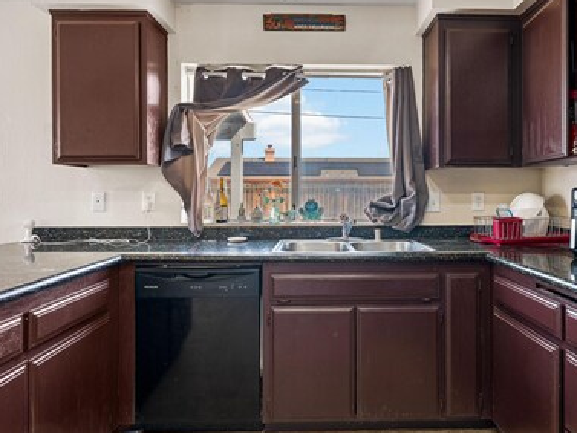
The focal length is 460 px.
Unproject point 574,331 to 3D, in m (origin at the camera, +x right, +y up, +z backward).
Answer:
(0.96, -0.38, -1.47)

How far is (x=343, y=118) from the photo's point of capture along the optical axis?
2.95m

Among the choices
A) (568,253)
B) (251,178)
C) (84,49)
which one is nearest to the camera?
(568,253)

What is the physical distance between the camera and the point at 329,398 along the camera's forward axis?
2.25 meters

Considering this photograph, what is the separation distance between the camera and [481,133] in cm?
248

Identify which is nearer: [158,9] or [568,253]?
[568,253]

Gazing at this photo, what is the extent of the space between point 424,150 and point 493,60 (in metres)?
0.65

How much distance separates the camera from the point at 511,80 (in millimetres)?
2444

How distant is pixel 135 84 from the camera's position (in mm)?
2541

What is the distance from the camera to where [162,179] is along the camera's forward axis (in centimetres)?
290

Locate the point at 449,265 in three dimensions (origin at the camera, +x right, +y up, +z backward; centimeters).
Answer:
(79, -24, -220)

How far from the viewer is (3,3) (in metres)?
2.88

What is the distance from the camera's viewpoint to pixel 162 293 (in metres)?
2.30

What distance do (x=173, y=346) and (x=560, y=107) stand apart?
2.17 m

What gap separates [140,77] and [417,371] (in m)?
2.12

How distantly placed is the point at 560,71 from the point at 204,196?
6.70 ft

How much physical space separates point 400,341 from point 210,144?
1601 mm

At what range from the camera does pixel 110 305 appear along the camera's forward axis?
225 cm

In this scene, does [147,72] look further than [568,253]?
Yes

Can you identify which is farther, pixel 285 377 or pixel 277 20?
pixel 277 20

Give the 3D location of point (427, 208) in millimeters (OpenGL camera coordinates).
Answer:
(890, 52, -2830)

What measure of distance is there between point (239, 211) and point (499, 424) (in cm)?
185

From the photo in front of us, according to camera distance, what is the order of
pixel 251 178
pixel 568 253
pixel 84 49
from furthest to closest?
pixel 251 178 > pixel 84 49 > pixel 568 253
